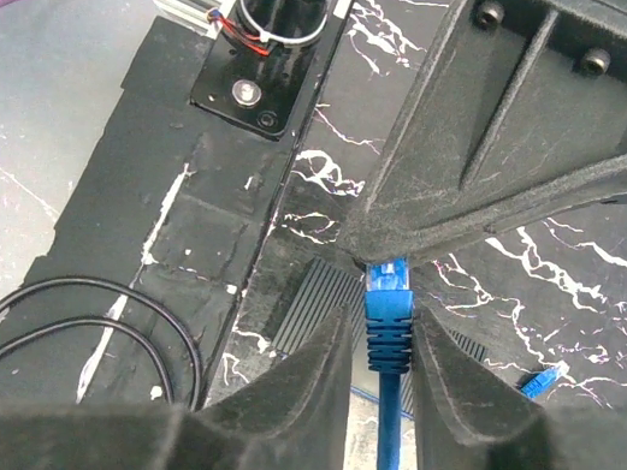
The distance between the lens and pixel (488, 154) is 13.2 cm.
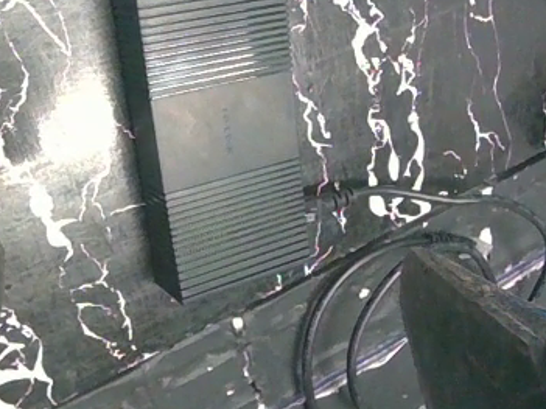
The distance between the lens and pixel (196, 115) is 26.8 cm.
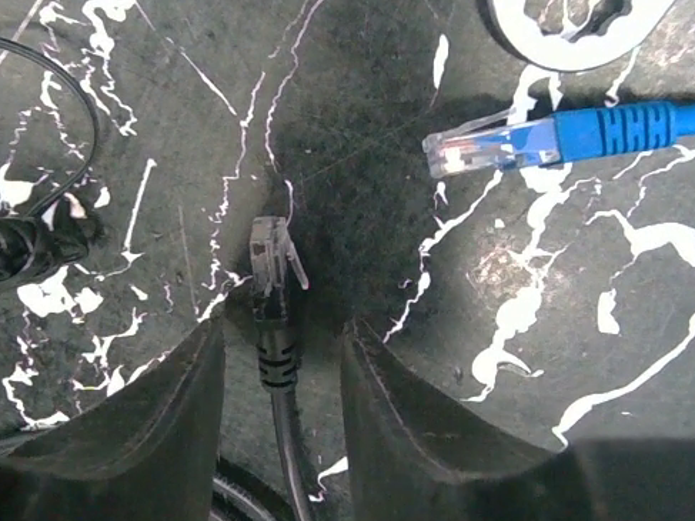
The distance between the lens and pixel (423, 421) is 8.5 cm.
